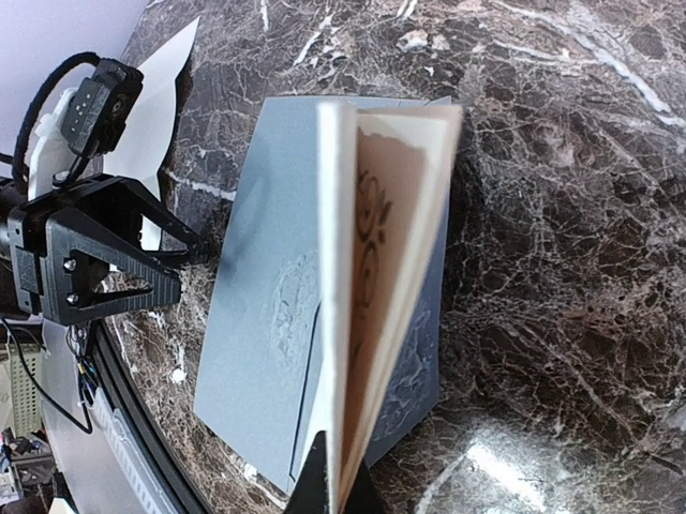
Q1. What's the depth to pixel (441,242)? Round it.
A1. 14 cm

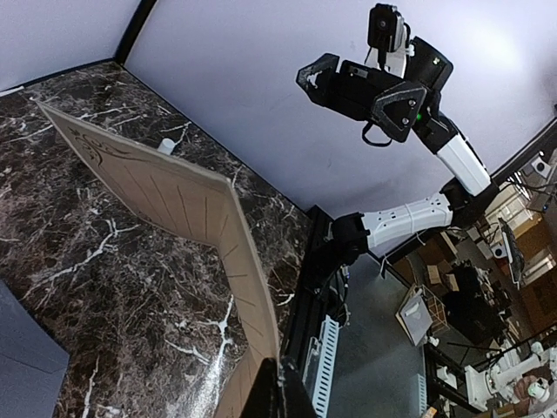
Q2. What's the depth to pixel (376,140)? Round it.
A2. 68 cm

